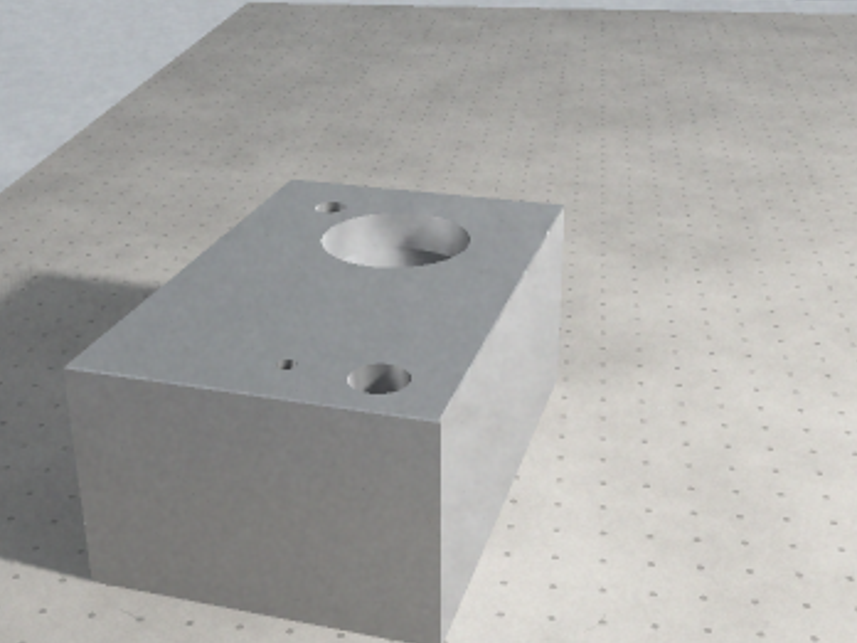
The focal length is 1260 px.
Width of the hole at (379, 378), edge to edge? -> ~1.5cm
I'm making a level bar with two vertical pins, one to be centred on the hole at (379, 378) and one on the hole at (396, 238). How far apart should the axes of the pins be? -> ~9.0cm
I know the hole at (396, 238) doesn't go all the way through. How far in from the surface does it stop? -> ~1.2cm
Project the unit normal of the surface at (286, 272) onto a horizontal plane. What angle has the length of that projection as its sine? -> ~0°
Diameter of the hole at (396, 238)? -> ~4.5cm
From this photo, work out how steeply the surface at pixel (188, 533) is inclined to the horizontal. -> ~90°
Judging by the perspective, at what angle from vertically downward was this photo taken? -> ~65°
